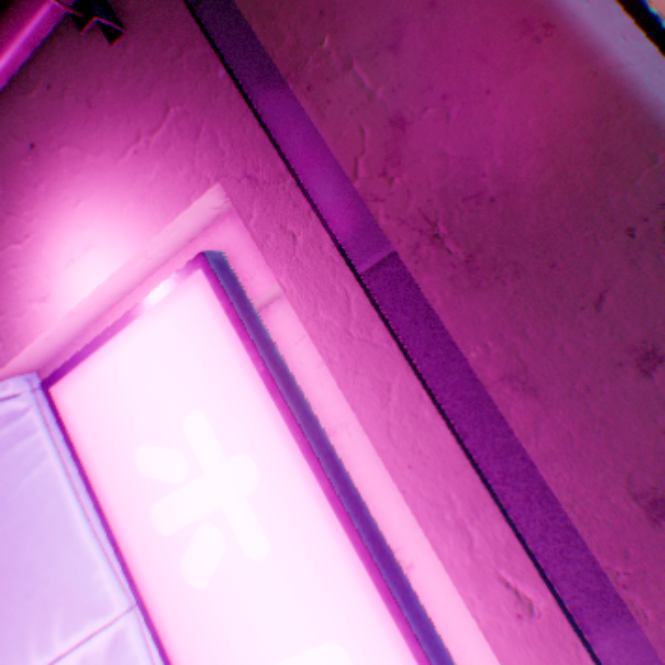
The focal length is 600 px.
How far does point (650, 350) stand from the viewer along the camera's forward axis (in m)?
1.74

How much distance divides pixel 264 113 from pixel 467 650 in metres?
2.28

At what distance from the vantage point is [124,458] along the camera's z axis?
266 centimetres

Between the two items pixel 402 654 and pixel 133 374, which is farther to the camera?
pixel 133 374

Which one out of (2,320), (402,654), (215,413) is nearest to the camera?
(402,654)

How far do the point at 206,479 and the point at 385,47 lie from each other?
1.78 meters

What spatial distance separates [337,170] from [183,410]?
46.5 inches

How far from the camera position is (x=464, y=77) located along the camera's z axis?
1825mm

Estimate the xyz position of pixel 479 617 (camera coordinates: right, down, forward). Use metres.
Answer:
(0.45, 0.87, 2.03)

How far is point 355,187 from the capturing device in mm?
2009

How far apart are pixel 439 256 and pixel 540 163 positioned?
412 mm

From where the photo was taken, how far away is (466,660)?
2640mm

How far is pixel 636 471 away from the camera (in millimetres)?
1796

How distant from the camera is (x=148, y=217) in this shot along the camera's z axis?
93.3 inches

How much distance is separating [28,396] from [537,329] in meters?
2.47

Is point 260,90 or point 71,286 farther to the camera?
point 71,286

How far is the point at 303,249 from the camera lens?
2114 millimetres

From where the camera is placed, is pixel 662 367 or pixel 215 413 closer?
pixel 662 367

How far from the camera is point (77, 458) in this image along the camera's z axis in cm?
277

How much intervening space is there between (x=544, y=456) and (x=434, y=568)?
0.99 metres

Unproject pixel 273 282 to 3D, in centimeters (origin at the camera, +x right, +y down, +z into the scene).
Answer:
(-25, -22, 250)

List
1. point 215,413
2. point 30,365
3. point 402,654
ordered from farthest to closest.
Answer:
point 30,365 > point 215,413 > point 402,654

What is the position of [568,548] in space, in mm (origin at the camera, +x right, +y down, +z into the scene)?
(686, 616, 1895)
